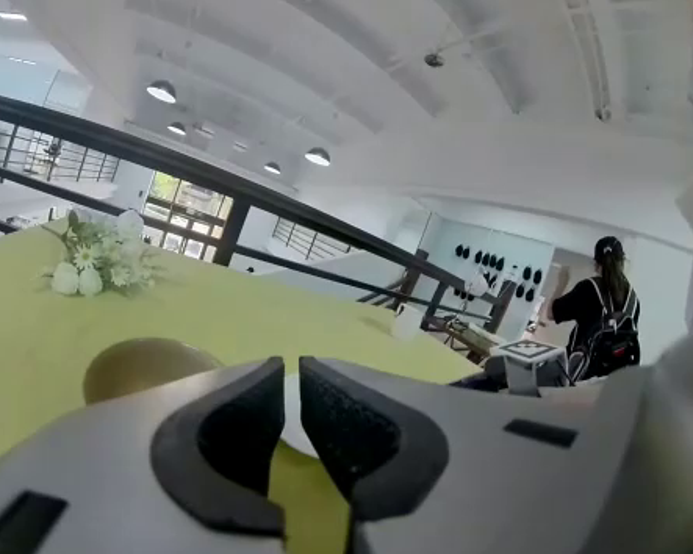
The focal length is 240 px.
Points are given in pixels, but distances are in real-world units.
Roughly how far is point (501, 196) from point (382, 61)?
2472 mm

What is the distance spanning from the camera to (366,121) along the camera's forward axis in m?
4.157

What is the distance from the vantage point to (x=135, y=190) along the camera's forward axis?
4146 mm

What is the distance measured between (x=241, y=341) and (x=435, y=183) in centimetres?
393.7

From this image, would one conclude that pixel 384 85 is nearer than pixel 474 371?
No

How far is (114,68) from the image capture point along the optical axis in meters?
1.864

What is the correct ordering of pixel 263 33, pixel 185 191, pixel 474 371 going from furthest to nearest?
pixel 185 191, pixel 263 33, pixel 474 371

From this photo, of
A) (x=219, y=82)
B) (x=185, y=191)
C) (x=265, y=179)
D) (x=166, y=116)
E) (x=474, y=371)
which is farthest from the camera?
(x=265, y=179)

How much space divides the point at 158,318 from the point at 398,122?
493.3 cm

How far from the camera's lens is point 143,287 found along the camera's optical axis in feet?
0.967

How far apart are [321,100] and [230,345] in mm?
4866

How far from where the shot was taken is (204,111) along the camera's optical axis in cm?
400.5

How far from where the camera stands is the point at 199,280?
1.429 ft

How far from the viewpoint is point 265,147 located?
5.322 meters

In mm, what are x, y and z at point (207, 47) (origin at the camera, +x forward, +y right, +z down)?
(2411, -2126, -3898)

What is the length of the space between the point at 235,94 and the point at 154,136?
2.590 meters

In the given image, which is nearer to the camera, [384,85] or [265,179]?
[384,85]

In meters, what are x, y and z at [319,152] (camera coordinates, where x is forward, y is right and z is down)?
(3.894, -0.405, -2.237)

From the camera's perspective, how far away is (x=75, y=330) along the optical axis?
0.147m

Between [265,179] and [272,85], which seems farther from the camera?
[265,179]

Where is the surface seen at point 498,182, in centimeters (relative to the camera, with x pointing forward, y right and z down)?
(293.6, 210.7, -119.4)

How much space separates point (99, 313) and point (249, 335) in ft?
0.717

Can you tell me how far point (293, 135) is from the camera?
5.016 m
